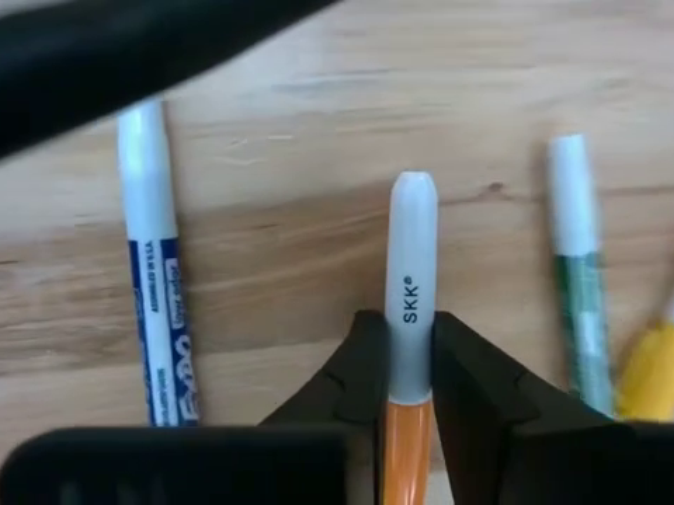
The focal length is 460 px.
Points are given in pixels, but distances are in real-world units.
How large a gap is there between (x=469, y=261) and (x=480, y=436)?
0.055 metres

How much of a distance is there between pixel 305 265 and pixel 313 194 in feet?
0.056

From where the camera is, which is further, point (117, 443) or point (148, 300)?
point (148, 300)

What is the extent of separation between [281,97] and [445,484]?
0.111 meters

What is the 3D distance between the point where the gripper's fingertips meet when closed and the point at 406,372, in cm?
1.3

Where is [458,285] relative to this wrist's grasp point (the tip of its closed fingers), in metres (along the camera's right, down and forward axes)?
(0.014, -0.012, 0.008)

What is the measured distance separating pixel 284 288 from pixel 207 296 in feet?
0.059

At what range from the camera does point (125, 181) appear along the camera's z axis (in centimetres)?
9.6

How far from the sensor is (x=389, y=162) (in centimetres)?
10.9

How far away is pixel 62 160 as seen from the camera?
3.94 inches

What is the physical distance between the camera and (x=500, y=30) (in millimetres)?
107

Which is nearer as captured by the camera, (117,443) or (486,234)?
(117,443)

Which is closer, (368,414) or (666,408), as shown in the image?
(368,414)

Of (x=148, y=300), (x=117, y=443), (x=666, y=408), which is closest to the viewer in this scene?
(x=117, y=443)

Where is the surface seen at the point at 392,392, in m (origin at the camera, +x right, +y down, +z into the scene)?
(0.012, 0.031, 0.099)

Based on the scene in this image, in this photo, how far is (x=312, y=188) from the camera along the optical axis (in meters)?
0.108

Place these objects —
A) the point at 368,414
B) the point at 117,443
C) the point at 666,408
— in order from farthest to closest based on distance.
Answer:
the point at 666,408, the point at 368,414, the point at 117,443

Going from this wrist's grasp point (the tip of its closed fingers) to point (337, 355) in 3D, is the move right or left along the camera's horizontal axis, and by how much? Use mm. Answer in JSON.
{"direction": "left", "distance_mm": 18}

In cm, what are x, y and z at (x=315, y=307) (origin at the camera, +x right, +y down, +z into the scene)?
(-0.5, 1.4, 11.2)

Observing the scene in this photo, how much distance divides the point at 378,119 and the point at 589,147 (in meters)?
0.057

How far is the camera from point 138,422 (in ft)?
0.365

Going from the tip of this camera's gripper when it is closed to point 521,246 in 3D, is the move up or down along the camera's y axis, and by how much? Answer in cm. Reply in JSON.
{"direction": "up", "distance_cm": 2.2}

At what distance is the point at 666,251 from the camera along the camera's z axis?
0.122m

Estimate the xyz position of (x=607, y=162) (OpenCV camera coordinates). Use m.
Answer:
(0.072, -0.024, 0.116)

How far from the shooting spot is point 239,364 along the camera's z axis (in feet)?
0.367

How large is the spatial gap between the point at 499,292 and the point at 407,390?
0.039 m

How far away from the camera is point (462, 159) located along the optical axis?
0.111m
